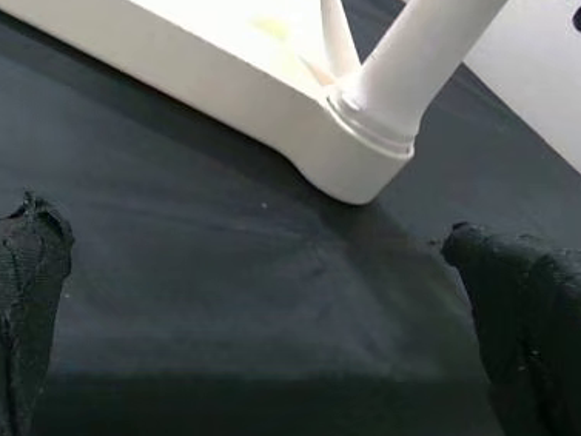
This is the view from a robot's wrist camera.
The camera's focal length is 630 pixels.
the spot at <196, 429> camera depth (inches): 8.8
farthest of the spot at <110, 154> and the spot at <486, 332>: spot at <110, 154>
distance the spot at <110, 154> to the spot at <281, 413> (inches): 5.2
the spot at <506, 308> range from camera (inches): 3.7
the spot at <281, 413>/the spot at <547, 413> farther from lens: spot at <281, 413>
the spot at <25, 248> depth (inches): 3.2
